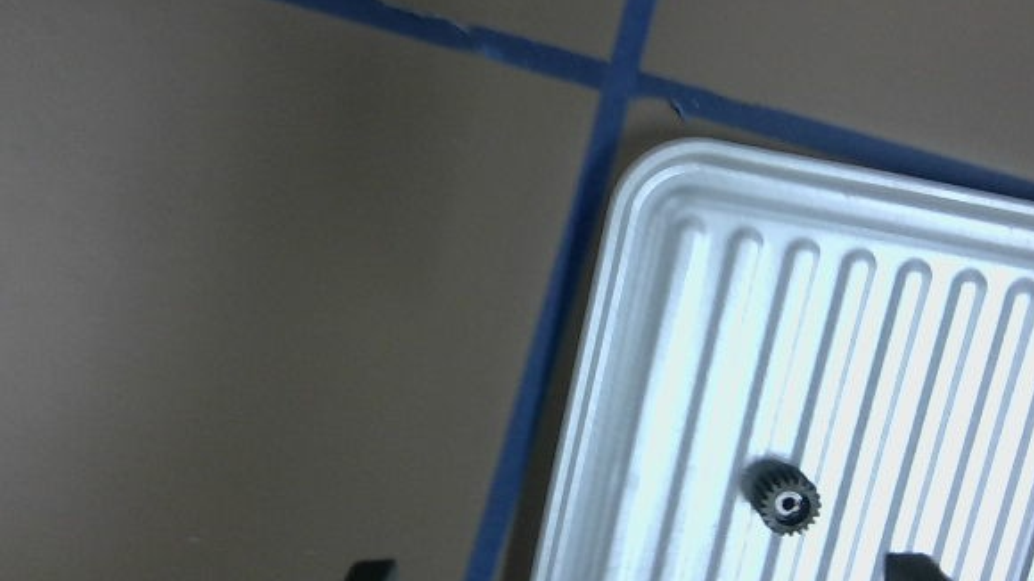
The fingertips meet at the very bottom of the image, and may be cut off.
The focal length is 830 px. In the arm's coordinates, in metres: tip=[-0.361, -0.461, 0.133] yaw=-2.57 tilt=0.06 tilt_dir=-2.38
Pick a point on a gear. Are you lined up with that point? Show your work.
Gear: at (787, 499)
Spot straight below the gripper: (588, 415)
Gap right in the picture: about 0.069 m
Gap up in the picture: about -0.033 m
Picture right, in the arm's axes = (cos(yaw), sin(yaw)) = (cos(-2.57), sin(-2.57)) = (-0.841, -0.541)
Picture up, in the arm's axes = (-sin(yaw), cos(yaw)) = (0.541, -0.841)
Move = gap right * picture right + gap up * picture up = 0.069 * (-0.841, -0.541) + (-0.033) * (0.541, -0.841) = (-0.076, -0.010) m
Target = tip + move = (-0.361, -0.461) + (-0.076, -0.010) = (-0.437, -0.471) m
Distance to move = sqrt((-0.076)^2 + (-0.010)^2) = 0.077 m
Lined up (within 0.02 m)? 0.077 >= 0.02, so no
